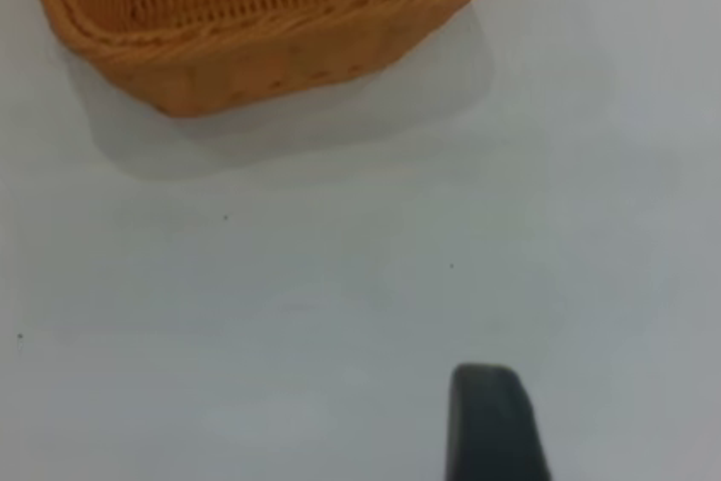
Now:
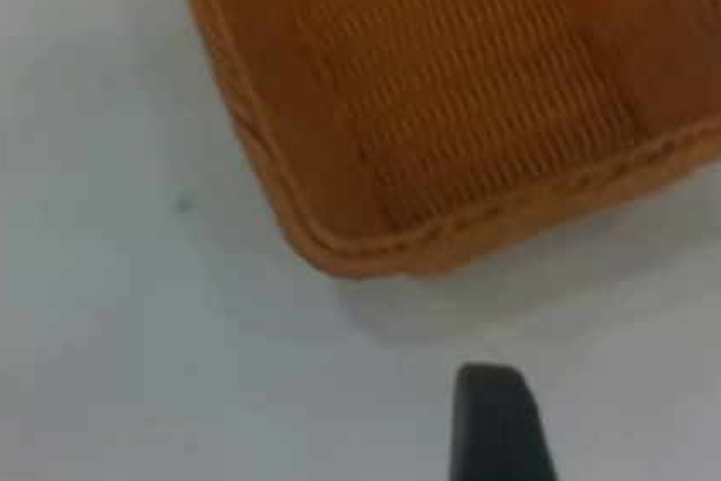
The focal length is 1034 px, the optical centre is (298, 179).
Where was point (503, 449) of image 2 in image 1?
on the gripper
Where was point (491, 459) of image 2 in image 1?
on the gripper
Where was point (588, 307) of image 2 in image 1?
[321, 159]
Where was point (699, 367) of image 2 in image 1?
[407, 213]
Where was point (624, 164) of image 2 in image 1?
[364, 0]
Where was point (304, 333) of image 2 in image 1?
[54, 158]
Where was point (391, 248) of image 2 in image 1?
[149, 40]
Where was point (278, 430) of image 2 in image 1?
[16, 240]
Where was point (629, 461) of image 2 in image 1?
[338, 284]
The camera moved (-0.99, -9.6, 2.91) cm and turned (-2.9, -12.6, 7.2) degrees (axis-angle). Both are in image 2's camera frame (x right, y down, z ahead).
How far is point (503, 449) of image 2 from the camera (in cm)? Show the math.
In image 1: it moves with the camera, so can't triangulate
Estimated depth ≈ 10.2 cm
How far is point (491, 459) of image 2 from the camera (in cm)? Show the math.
In image 1: it moves with the camera, so can't triangulate
Estimated depth ≈ 10.1 cm
